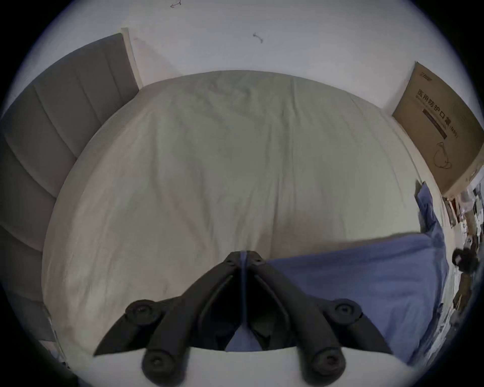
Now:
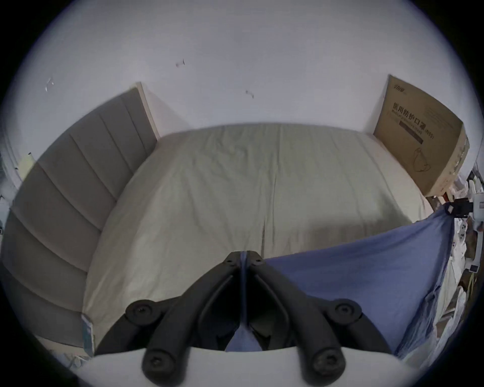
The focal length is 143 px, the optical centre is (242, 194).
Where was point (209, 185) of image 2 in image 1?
[186, 125]
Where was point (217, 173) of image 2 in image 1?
[203, 111]
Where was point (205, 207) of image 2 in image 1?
[173, 156]
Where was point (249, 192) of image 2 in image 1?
[250, 136]
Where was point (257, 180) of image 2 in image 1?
[264, 122]
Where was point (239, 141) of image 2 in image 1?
[240, 83]
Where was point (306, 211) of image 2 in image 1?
[343, 175]
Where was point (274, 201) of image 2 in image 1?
[293, 153]
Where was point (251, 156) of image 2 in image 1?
[255, 96]
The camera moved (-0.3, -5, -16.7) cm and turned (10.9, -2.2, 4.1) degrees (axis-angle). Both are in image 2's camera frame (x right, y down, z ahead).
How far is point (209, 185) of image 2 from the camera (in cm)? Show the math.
In image 1: (186, 125)
Lens distortion: too large to triangulate
Depth by eye ≈ 44.1 cm
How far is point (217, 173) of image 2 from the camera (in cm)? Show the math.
In image 1: (203, 111)
Lens distortion: too large to triangulate
Depth by eye ≈ 47.5 cm
